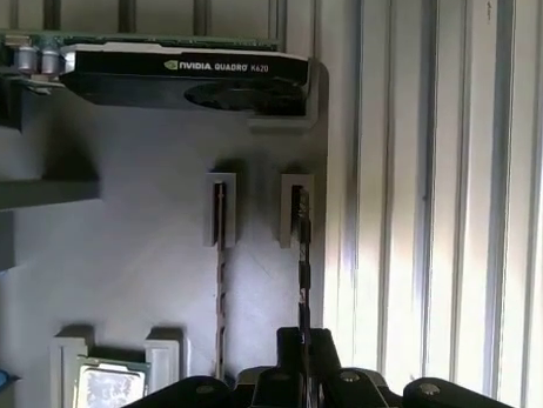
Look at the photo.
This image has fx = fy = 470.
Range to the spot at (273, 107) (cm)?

21.5

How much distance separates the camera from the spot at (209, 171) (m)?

0.236

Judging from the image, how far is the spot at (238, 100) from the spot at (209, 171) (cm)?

5.0

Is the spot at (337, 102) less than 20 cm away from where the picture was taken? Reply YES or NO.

NO

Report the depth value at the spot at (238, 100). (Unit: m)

0.198

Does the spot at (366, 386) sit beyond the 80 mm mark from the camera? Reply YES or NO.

YES

